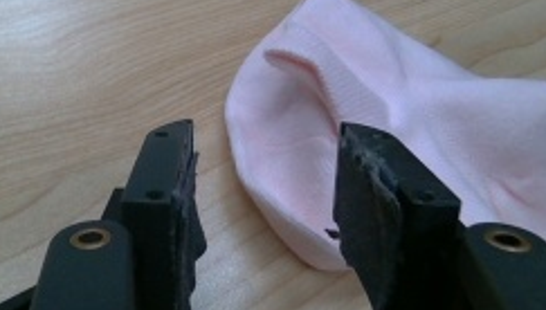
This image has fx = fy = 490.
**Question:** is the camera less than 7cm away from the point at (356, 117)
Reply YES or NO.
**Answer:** NO.

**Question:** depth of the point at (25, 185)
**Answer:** 11.4cm.

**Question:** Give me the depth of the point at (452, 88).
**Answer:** It's about 15.2cm away.

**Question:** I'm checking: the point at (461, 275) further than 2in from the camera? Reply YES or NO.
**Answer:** YES.

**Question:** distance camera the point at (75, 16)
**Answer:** Its depth is about 15.3cm.

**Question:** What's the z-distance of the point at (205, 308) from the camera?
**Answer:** That's 11.0cm.

